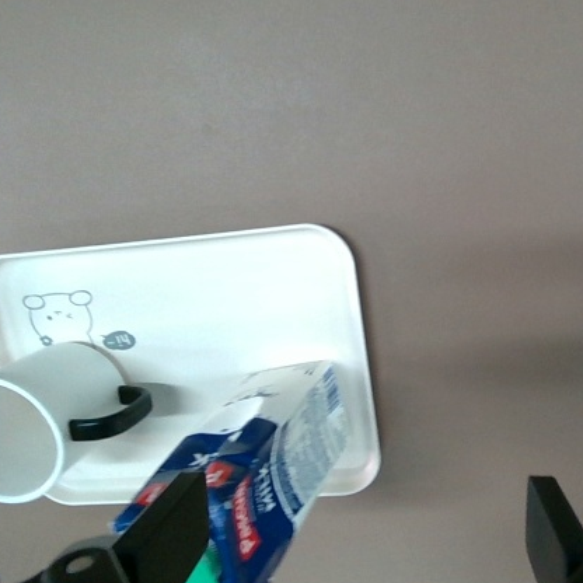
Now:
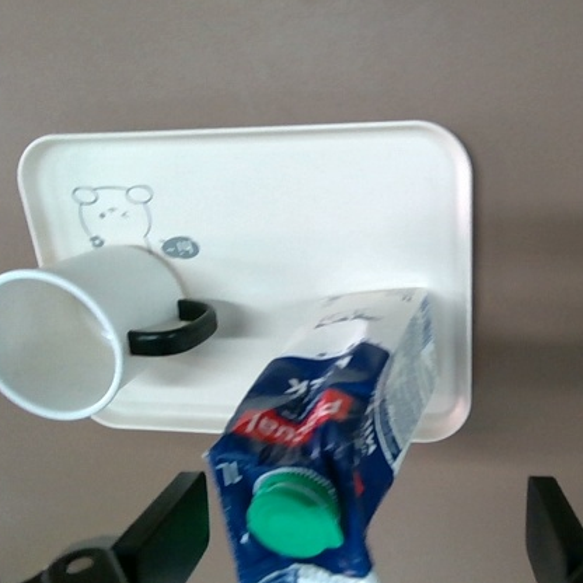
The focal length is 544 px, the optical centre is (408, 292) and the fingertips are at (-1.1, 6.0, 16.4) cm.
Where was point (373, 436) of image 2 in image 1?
[272, 495]
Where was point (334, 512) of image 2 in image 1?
[212, 564]
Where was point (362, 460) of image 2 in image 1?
[259, 517]
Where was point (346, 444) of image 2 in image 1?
[219, 507]
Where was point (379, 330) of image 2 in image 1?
[272, 405]
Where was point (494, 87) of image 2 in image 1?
[365, 191]
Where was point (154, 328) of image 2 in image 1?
[93, 415]
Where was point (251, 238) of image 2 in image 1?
[179, 328]
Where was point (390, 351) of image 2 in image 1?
[279, 422]
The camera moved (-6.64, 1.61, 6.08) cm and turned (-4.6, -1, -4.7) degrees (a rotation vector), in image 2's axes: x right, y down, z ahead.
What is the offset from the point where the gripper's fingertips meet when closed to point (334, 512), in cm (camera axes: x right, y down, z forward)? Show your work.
Same point in image 1: (212, 564)
Lens distortion: small
Without the rotation = (212, 564) rotated by (4.6, 1, 4.7) degrees = (210, 494)
Disparity in x = 210 - 334 = -124 px
Pixels from centre = 210 - 408 = -198 px
Depth = (focal length × move right - pixels from centre × move ahead) / disparity = (544 × (-6.64) - (-198) × 6.08) / (-124) = (-3612.16 - (-1203.84)) / (-124) = -2408.32 / (-124) = 19.4 cm
Right of the camera = (x - centre x) × depth / focal length = (334 - 408) × 19.4 / 544 = -2.6 cm
Down from the camera = (y - centre y) × depth / focal length = (512 - 292) × 19.4 / 544 = 7.8 cm
From the fingertips = (right, down, depth) - fingertips = (-2.6, 7.8, 19.4) - (-1.1, 6.0, 16.4) = (-1.5, 1.8, 3.0) cm
Between the fingers? no
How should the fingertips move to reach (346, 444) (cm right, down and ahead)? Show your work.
Same point in image 1: (219, 507)
Lens distortion: small
Without the rotation = (219, 507) rotated by (4.6, 1, 4.7) degrees = (220, 442)
Disparity in x = 220 - 346 = -126 px
Pixels from centre = 220 - 408 = -188 px
Depth = (focal length × move right - pixels from centre × move ahead) / disparity = (544 × (-6.64) - (-188) × 6.08) / (-126) = (-3612.16 - (-1143.04)) / (-126) = -2469.12 / (-126) = 19.6 cm
Right of the camera = (x - centre x) × depth / focal length = (346 - 408) × 19.6 / 544 = -2.2 cm
Down from the camera = (y - centre y) × depth / focal length = (444 - 292) × 19.6 / 544 = 5.5 cm
From the fingertips = (right, down, depth) - fingertips = (-2.2, 5.5, 19.6) - (-1.1, 6.0, 16.4) = (-1.1, -0.5, 3.2) cm
Between the fingers? no
